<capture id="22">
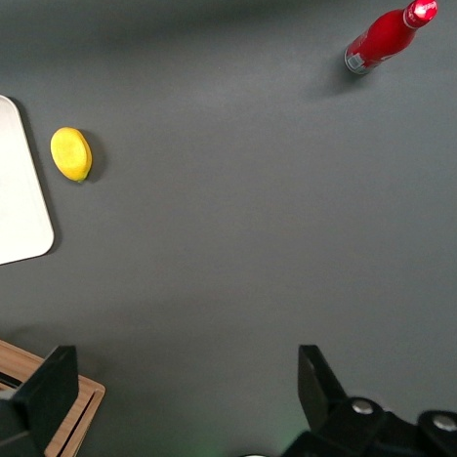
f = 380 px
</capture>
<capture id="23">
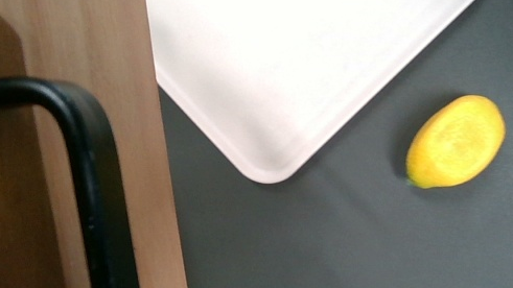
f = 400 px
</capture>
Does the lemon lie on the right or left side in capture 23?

right

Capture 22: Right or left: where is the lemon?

left

